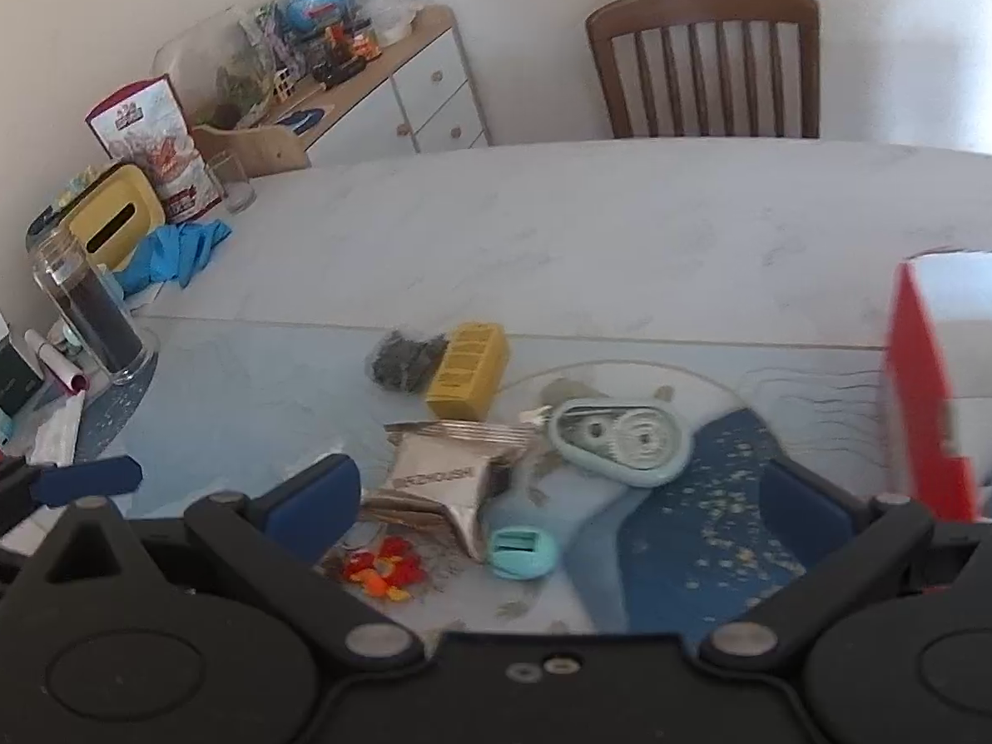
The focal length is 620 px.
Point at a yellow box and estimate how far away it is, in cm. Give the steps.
Location: (463, 389)
Endpoints: (443, 361), (500, 385)
Apparent size = √((500 − 443)² + (385 − 361)²) = 62 px
True size ≈ 4.3 cm
Depth = focal length × true size ÷ apparent size = 620 × 4.3 ÷ 62 = 43.0 cm
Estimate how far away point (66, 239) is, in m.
0.465
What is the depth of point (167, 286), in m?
0.686
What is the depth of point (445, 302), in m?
0.523
